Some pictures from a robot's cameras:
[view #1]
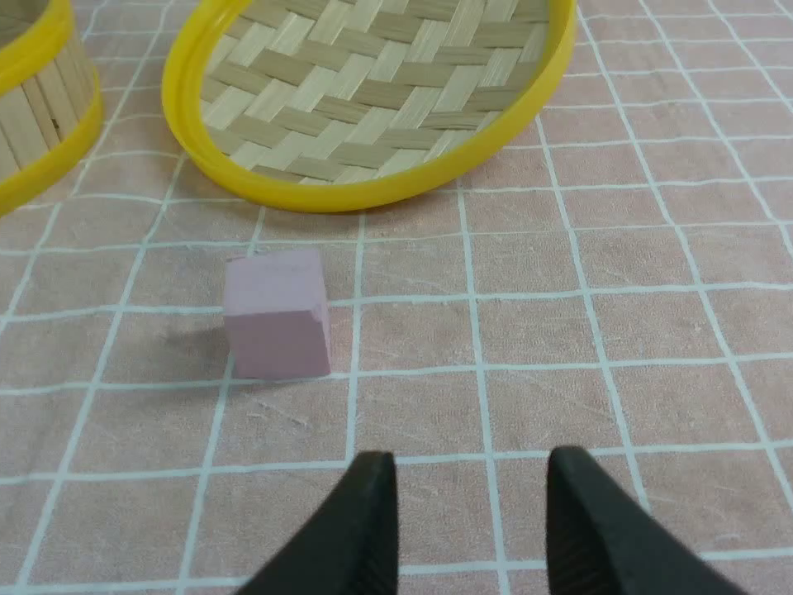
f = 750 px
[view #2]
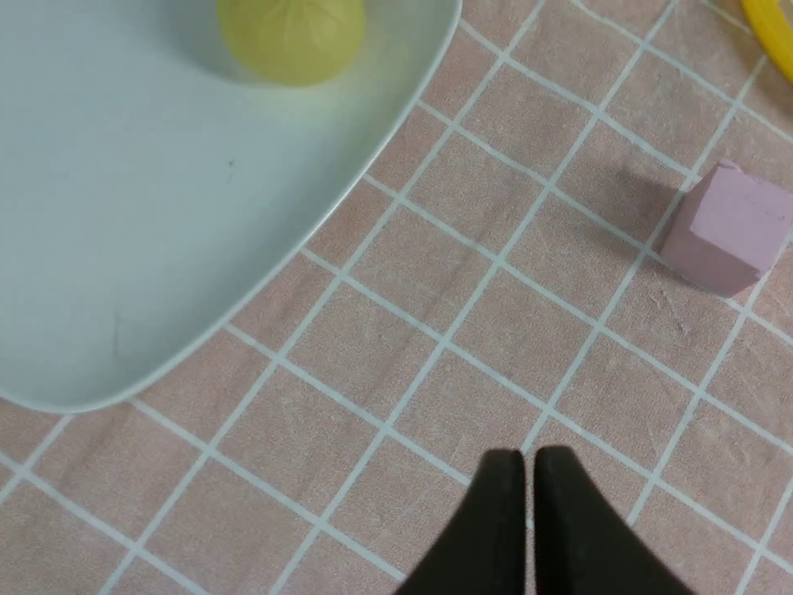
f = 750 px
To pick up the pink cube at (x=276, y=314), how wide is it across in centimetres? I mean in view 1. 3.7
